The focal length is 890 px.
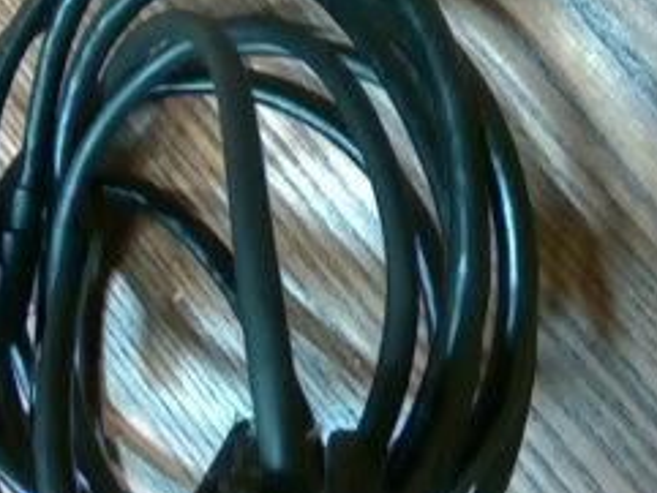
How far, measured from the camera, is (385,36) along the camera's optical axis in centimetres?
13.2

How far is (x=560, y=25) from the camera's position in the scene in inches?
5.15

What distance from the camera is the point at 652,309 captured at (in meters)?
0.137

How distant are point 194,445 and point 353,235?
0.061 meters

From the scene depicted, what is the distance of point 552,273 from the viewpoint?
0.143m

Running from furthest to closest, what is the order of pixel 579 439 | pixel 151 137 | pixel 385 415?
pixel 151 137 > pixel 579 439 > pixel 385 415

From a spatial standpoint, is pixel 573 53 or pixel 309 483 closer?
pixel 309 483

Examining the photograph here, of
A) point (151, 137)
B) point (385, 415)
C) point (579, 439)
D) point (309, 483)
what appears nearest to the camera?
point (309, 483)

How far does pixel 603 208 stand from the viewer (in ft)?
0.447

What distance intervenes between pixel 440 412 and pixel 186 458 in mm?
82

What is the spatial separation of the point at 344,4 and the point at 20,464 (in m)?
0.091

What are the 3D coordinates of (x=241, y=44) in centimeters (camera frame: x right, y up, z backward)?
(-1.4, 3.4, -14.4)

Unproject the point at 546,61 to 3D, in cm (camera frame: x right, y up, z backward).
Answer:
(3.3, 2.8, -13.3)

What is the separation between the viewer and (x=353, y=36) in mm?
135

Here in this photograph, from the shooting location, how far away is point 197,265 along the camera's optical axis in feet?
0.571

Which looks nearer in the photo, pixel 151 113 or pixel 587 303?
pixel 587 303

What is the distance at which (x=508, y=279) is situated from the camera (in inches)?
4.93

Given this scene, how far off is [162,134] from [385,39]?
56mm

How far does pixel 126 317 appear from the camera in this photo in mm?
186

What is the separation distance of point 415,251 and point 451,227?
10 mm

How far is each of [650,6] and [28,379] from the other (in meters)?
0.119

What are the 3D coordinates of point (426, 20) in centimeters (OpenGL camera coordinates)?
(1.4, 3.2, -12.3)

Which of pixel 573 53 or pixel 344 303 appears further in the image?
pixel 344 303
